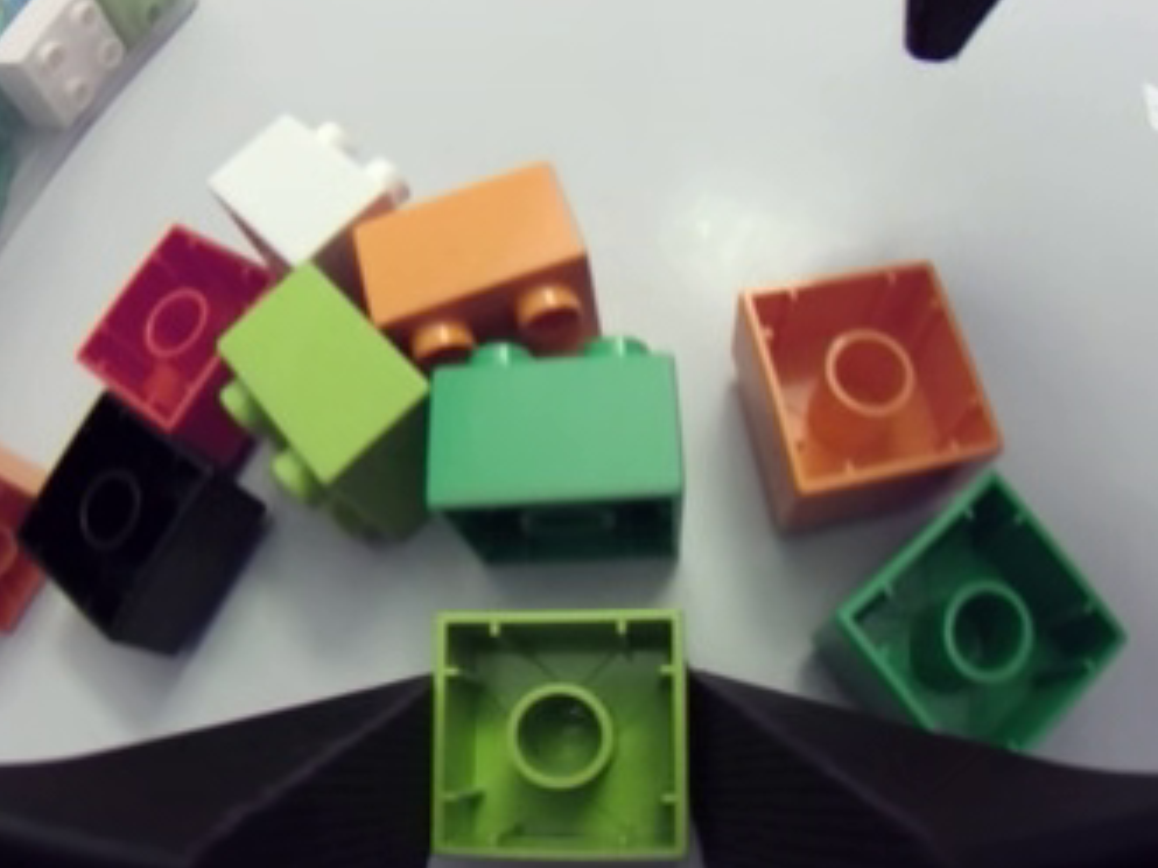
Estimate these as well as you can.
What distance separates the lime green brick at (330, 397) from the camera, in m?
Close to 0.104 m.

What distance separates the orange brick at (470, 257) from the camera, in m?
Close to 0.108 m.

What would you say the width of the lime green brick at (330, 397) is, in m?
That'd be about 0.024 m.

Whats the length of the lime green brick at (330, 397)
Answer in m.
It comes to about 0.041 m.

